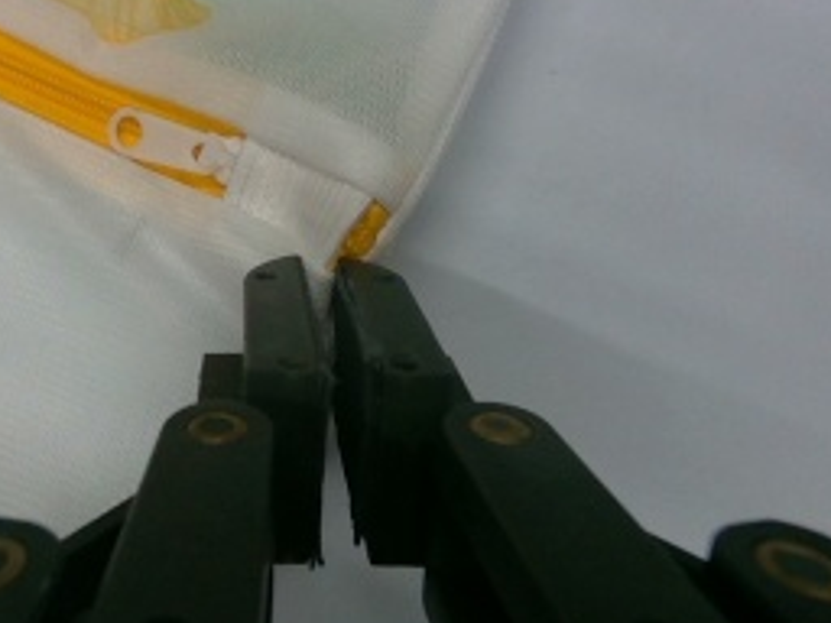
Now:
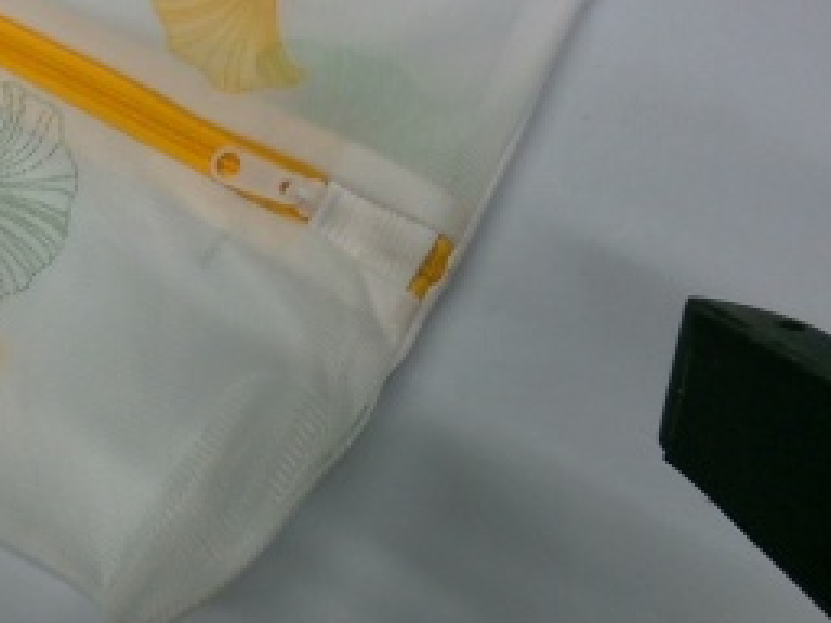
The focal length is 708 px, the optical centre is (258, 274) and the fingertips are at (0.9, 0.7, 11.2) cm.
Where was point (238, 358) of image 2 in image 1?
[176, 361]
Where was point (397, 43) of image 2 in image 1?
out of view
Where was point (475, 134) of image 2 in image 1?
[420, 72]
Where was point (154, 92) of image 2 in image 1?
[26, 43]
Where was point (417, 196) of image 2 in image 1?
[351, 152]
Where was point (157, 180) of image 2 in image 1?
[40, 154]
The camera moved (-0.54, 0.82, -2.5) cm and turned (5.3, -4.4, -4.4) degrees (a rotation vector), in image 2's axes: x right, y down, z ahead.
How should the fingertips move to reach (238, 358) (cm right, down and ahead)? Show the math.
In image 1: (176, 361)
Lens distortion: small
Without the rotation = (176, 361) rotated by (-5.3, 4.4, 4.4) degrees = (221, 423)
Parallax in y = 423 - 358 = 65 px
Pixels from centre = 423 - 274 = 149 px
Depth = (focal length * move down - pixels from centre * move ahead) / parallax = (708 * 0.82 - 149 * (-2.5)) / 65 = (580.56 - (-372.5)) / 65 = 953.06 / 65 = 14.7 cm
Right of the camera = (x - centre x) * depth / focal length = (238 - 258) * 14.7 / 708 = -0.4 cm
Down from the camera = (y - centre y) * depth / focal length = (358 - 274) * 14.7 / 708 = 1.7 cm
From the fingertips = (right, down, depth) - fingertips = (-0.4, 1.7, 14.7) - (0.9, 0.7, 11.2) = (-1.3, 1.0, 3.5) cm
Between the fingers? no
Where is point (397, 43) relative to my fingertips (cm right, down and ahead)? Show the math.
In image 1: out of view, so can't triangulate
Depth: about 15.6 cm
Right of the camera = (x - centre x) * depth / focal length = (397 - 258) * 15.6 / 708 = 3.1 cm
Down from the camera = (y - centre y) * depth / focal length = (43 - 274) * 15.6 / 708 = -5.1 cm
From the fingertips = (right, down, depth) - fingertips = (3.1, -5.1, 15.6) - (0.9, 0.7, 11.2) = (2.2, -5.8, 4.4) cm
Between the fingers? no
